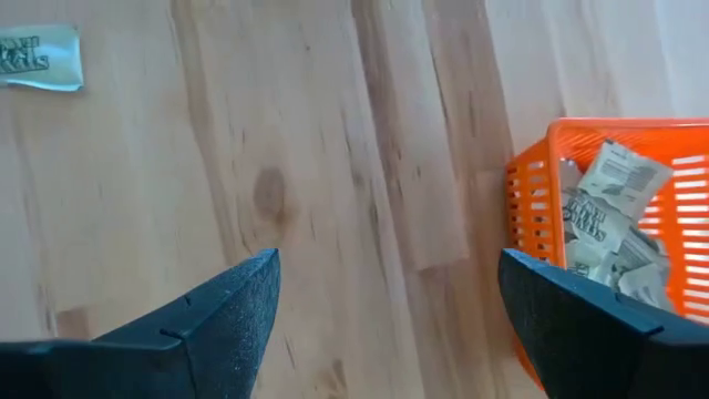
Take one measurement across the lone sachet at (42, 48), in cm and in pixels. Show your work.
Physical size ≈ 3.3 cm
Endpoints: (42, 24), (42, 89)
Size in the image = 89 − 24 = 65 px
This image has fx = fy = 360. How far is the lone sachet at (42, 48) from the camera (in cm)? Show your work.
Distance from the camera = focal length × physical size / size in the image = 360 × 3.3 / 65 = 18.3 cm
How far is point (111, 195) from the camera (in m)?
0.183
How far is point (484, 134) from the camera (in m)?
0.227
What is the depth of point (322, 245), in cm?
20.4
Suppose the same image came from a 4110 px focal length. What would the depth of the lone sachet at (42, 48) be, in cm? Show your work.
Distance from the camera = focal length × physical size / size in the image = 4110 × 3.3 / 65 = 208.7 cm
